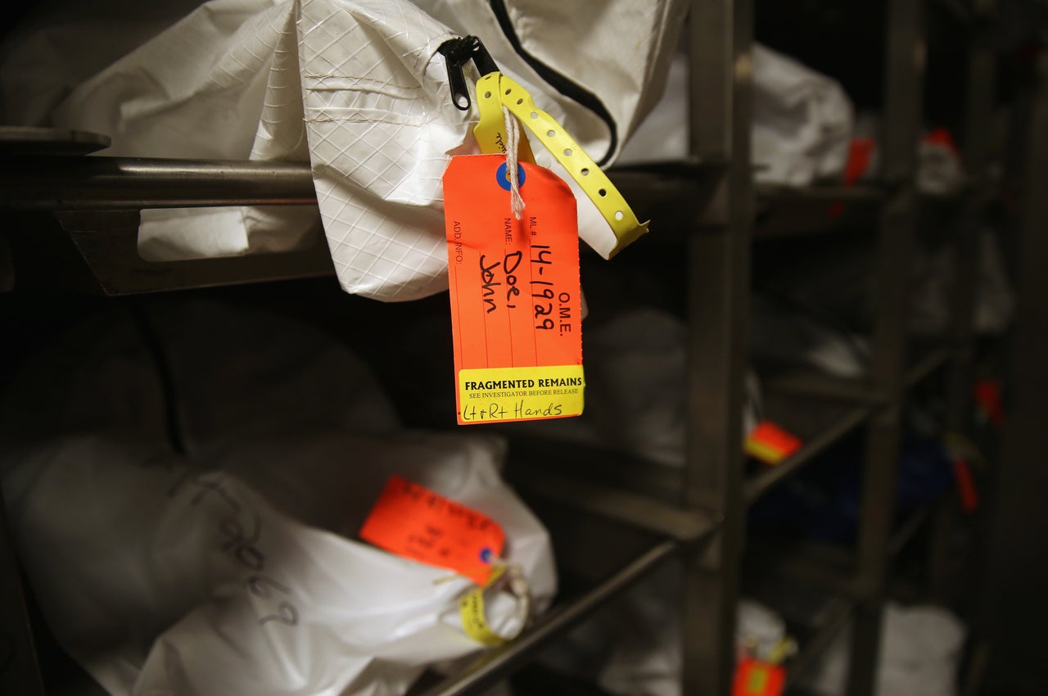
**Please give distance of the black zipper pull at (459, 61) from the white string at (512, 163). [cm]**
5 cm.

